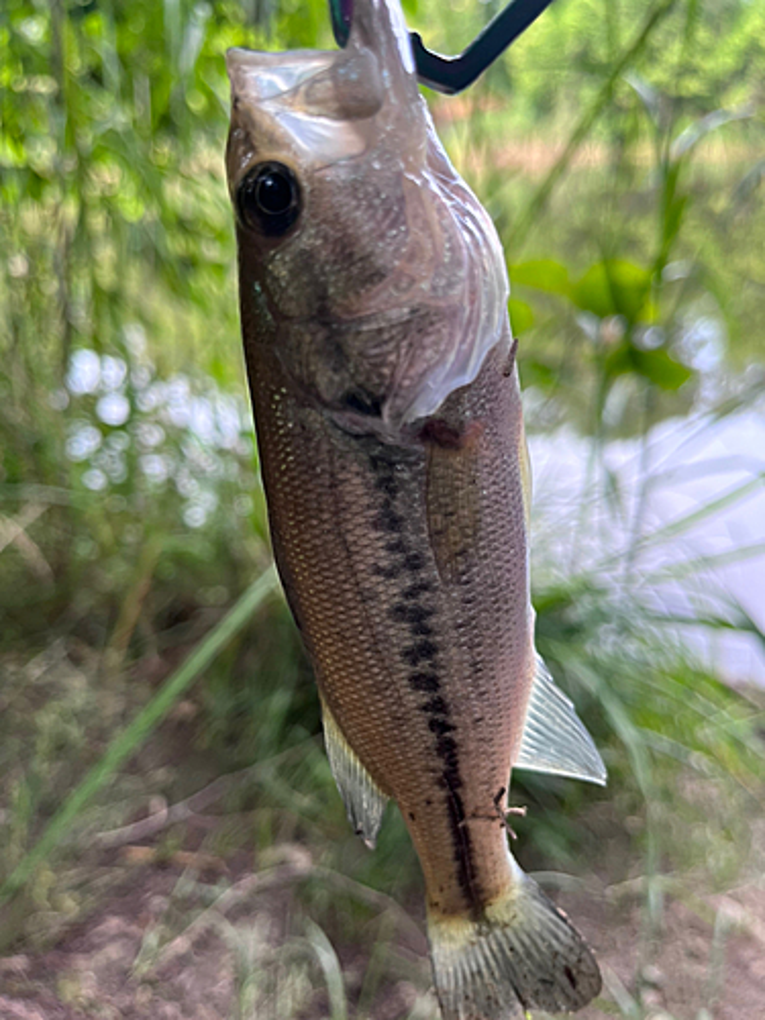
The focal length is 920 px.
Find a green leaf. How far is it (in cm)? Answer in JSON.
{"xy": [649, 366], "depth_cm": 65.4}
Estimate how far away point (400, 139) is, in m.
0.314
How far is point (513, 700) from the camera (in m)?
0.358
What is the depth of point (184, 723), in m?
0.817
